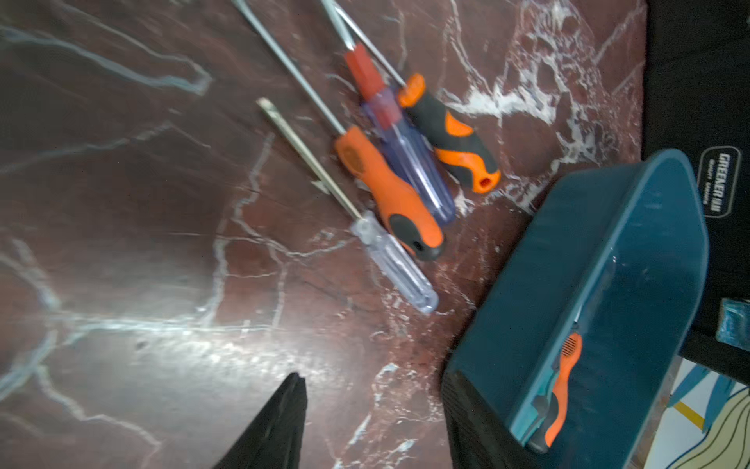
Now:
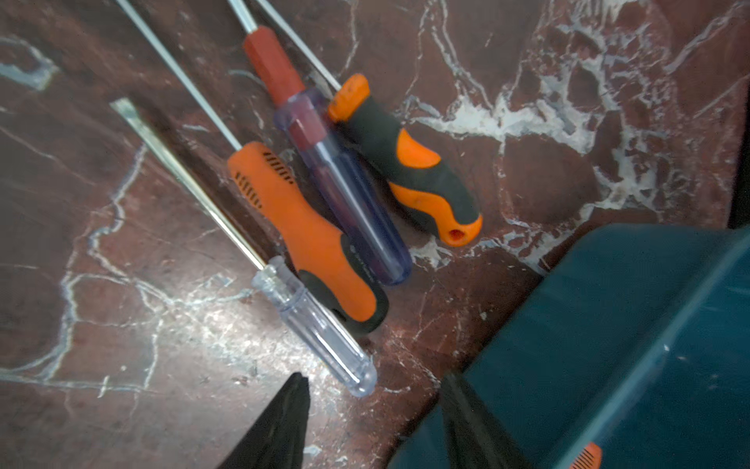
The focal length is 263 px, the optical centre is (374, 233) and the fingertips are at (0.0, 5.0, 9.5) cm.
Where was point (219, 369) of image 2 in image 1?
[327, 308]
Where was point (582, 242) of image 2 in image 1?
[555, 187]
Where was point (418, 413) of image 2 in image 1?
[460, 330]
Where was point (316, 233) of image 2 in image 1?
[400, 187]
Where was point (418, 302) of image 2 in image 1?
[454, 242]
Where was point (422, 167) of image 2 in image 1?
[463, 136]
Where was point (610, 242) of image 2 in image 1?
[575, 181]
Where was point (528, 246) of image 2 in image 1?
[521, 193]
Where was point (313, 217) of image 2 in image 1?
[395, 176]
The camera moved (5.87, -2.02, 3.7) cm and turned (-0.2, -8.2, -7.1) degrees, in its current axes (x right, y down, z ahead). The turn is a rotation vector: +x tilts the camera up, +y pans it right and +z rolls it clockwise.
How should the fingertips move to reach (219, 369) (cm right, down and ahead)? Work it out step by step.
Same point in image 1: (327, 308)
Lens distortion: small
With the camera's turn undone = (327, 308) rotated by (0.2, 8.2, 7.1) degrees = (356, 302)
Shift in x = 356 − 219 = 137 px
Pixels from centre = 356 − 374 = -18 px
Depth = (focal length × move right − pixels from centre × move ahead) / shift = (263 × 5.87 − (-18) × 3.7) / 137 = (1543.81 − (-66.6)) / 137 = 1610.41 / 137 = 11.8 cm
Right of the camera ≈ -7.0 cm
Down from the camera ≈ 5.7 cm
From the fingertips = (right, down, depth) − fingertips = (-7.0, 5.7, 11.8) − (0.0, 5.0, 9.5) = (-7.0, 0.7, 2.3) cm
Is that point where the fingertips would close? no
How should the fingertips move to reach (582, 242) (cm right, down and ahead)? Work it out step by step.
Same point in image 1: (555, 187)
Lens distortion: small
With the camera's turn undone = (555, 187) rotated by (0.2, 8.2, 7.1) degrees = (622, 208)
Shift in x = 622 − 582 = 40 px
Pixels from centre = 622 − 374 = 248 px
Depth = (focal length × move right − pixels from centre × move ahead) / shift = (263 × 5.87 − 248 × 3.7) / 40 = (1543.81 − 917.6) / 40 = 626.21 / 40 = 15.7 cm
Right of the camera = (x − centre x) × depth / focal length = (582 − 374) × 15.7 / 263 = 12.4 cm
Down from the camera = (y − centre y) × depth / focal length = (242 − 233) × 15.7 / 263 = 0.5 cm
From the fingertips = (right, down, depth) − fingertips = (12.4, 0.5, 15.7) − (0.0, 5.0, 9.5) = (12.4, -4.5, 6.2) cm
Is that point where the fingertips would close? no
